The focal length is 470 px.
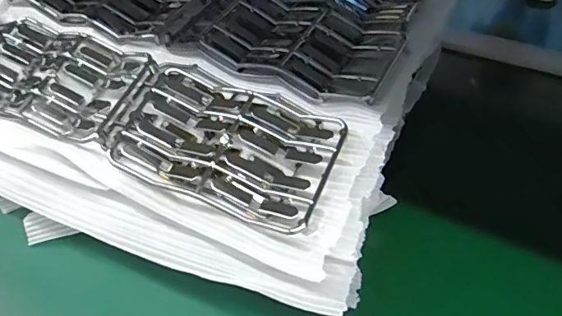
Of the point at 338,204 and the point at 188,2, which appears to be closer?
the point at 338,204

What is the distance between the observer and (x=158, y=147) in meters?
0.340

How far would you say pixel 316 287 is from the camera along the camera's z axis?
1.000ft

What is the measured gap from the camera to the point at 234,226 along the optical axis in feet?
1.046

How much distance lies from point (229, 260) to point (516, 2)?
1.346m

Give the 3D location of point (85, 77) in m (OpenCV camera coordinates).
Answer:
(-0.163, -0.067, 0.392)

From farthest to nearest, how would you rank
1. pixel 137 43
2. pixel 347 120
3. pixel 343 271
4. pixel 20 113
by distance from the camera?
1. pixel 137 43
2. pixel 20 113
3. pixel 347 120
4. pixel 343 271

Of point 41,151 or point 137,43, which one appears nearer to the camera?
point 41,151

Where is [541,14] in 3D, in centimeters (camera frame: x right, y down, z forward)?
(78.3, -43.1, 142.0)

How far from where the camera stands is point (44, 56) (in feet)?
1.333

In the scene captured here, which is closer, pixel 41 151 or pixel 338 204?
pixel 338 204

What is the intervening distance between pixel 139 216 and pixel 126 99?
3.58 inches

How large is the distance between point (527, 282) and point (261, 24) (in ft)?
1.026

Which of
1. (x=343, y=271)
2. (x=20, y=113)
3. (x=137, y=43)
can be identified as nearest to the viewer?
(x=343, y=271)

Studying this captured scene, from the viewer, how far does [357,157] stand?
31.6cm

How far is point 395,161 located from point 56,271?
5.350ft

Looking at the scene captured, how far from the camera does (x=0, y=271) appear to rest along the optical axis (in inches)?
16.75

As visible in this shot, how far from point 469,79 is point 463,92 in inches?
2.12

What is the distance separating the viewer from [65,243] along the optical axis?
1.440 feet

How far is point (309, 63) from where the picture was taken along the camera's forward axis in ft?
1.202

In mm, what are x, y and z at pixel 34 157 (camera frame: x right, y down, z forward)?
(-192, 0, 368)

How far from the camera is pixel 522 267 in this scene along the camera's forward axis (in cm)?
40.3

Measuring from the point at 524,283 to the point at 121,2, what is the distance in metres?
0.438
